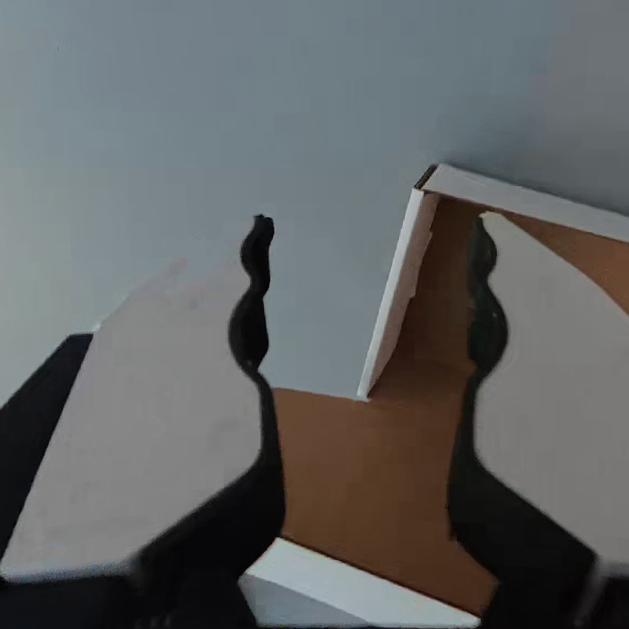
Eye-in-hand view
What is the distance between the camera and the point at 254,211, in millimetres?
Around 324 millimeters
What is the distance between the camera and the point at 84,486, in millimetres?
Around 73 millimeters
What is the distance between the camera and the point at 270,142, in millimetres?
Around 304 millimeters
